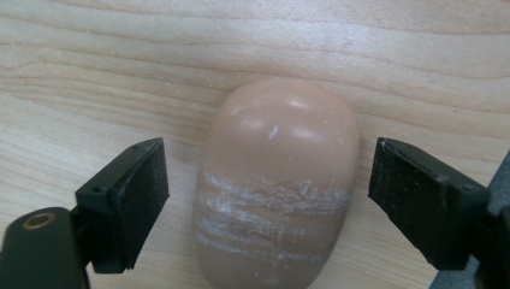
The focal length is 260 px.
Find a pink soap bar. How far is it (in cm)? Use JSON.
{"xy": [279, 181], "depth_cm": 7.5}
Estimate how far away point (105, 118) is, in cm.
10.8
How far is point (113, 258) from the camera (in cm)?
6.5
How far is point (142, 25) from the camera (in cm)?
9.8
